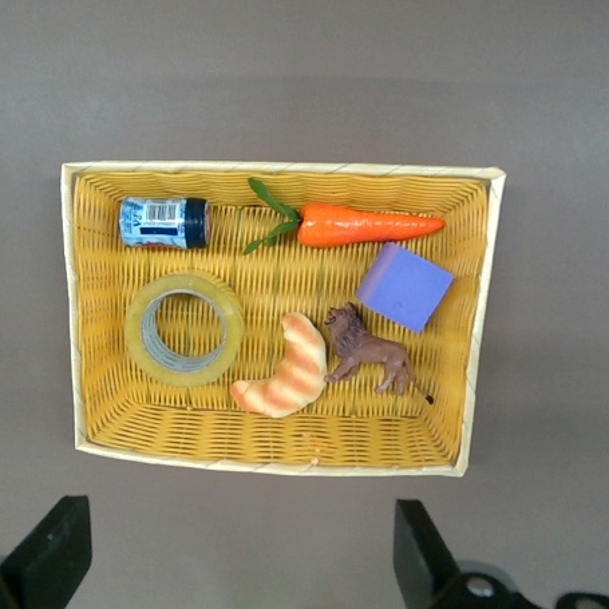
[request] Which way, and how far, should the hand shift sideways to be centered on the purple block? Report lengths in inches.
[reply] 4.9 inches to the right
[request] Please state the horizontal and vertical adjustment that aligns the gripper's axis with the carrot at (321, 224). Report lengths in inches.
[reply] 2.0 inches to the right, 4.5 inches up
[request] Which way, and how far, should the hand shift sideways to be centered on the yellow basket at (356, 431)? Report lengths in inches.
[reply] 3.6 inches to the right
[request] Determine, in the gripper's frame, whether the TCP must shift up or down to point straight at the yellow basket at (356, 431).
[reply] down
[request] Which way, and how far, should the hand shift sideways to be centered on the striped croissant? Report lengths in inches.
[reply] 1.2 inches to the right
